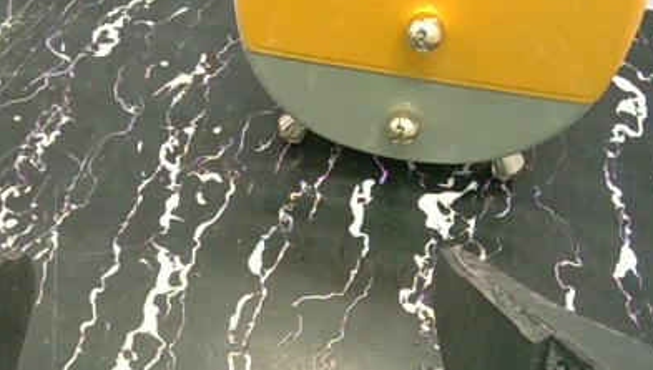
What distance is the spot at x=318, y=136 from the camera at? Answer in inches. 21.5
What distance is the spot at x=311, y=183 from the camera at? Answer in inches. 20.3
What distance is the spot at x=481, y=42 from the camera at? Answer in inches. 16.5
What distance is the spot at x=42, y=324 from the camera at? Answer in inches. 16.8
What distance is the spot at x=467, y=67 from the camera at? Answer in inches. 17.1
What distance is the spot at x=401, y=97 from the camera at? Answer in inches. 18.0
